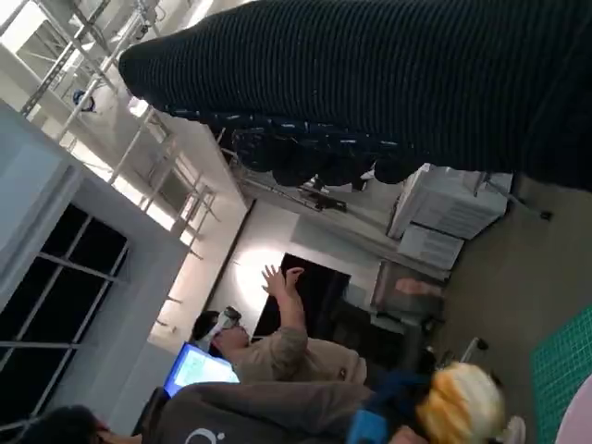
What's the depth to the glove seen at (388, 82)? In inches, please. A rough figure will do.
Roughly 3 in

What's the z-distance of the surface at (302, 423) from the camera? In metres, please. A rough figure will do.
Roughly 0.72 m

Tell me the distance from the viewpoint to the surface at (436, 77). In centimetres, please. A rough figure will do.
Roughly 7 cm

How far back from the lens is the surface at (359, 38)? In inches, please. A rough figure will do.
Roughly 3 in

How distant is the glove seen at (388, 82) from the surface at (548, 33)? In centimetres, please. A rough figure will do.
Roughly 3 cm

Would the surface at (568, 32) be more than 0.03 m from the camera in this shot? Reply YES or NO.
YES

